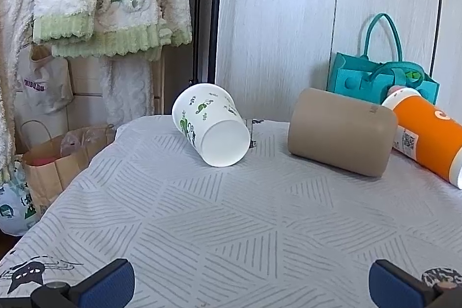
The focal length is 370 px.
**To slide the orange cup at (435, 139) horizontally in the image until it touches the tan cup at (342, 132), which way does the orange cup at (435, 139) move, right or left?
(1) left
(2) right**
1

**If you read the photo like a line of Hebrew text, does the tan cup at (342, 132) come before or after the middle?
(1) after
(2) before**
2

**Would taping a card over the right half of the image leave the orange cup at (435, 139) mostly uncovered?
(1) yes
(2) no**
2

